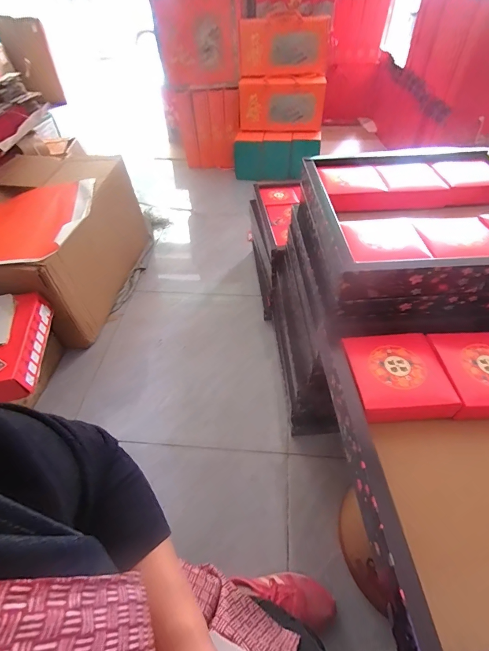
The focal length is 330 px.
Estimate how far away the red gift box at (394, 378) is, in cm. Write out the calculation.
Endpoints: (342, 339), (460, 408)
Actual size ≈ 20.1 cm
Size in pixels = sqrt((460 - 342)^2 + (408 - 339)^2) = 137 px
Depth = focal length * actual size / size in pixels = 330 * 20.1 / 137 = 48.4 cm
